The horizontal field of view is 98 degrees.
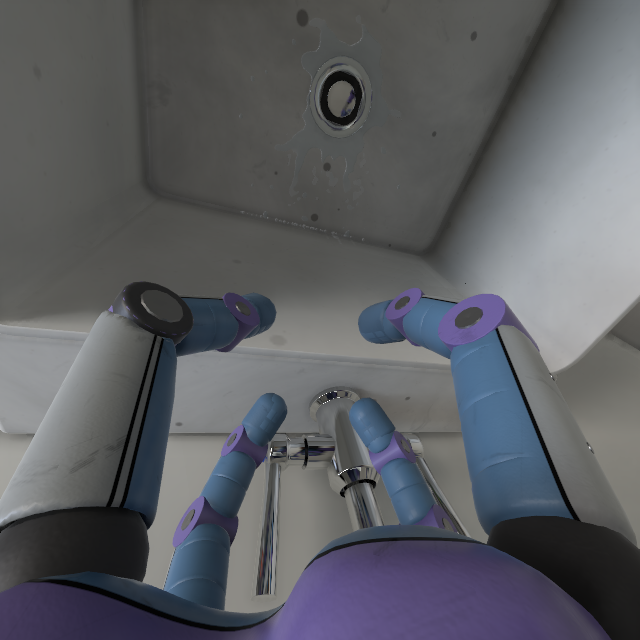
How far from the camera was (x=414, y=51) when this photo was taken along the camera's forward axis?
37.9 centimetres

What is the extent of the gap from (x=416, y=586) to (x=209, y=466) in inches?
11.02

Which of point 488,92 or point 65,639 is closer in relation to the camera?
point 65,639

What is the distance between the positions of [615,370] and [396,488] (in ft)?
2.974

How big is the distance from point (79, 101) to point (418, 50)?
41.0 cm

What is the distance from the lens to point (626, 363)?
0.772 metres

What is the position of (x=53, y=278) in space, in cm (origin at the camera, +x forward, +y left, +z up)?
(22.2, 21.2, 3.3)

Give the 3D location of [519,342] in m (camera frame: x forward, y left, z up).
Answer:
(0.071, -0.051, -0.006)

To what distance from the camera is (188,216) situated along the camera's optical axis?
394 mm

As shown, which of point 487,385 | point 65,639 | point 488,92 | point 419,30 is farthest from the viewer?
point 488,92

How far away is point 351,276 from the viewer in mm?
389

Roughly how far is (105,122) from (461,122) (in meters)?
0.482

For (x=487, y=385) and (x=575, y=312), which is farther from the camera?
(x=575, y=312)

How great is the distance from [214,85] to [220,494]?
0.458 metres

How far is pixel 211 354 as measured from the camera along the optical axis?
22.1 cm

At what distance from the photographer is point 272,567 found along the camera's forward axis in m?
0.161

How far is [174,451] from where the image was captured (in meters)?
0.259

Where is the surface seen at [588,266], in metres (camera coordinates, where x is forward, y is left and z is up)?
(0.319, -0.307, 0.061)

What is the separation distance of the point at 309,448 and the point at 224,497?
94 mm

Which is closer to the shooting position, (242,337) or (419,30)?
(242,337)

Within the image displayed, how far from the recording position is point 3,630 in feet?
0.096

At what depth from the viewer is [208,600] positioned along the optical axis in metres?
0.100

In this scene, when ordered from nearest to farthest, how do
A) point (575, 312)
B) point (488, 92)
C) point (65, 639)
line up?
point (65, 639) < point (575, 312) < point (488, 92)
